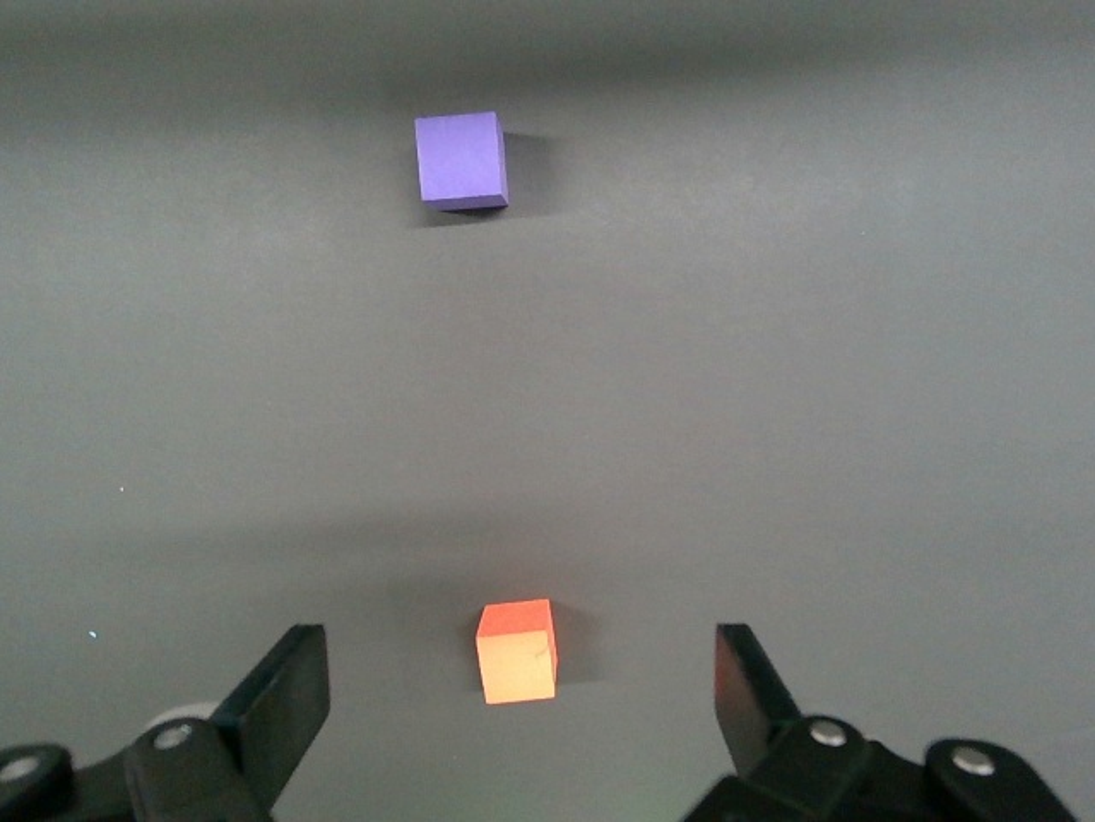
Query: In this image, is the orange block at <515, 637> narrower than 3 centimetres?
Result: No.
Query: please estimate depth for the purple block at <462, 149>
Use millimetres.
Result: I'd say 495 millimetres.
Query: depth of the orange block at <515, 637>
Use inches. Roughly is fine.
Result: That's 22 inches.
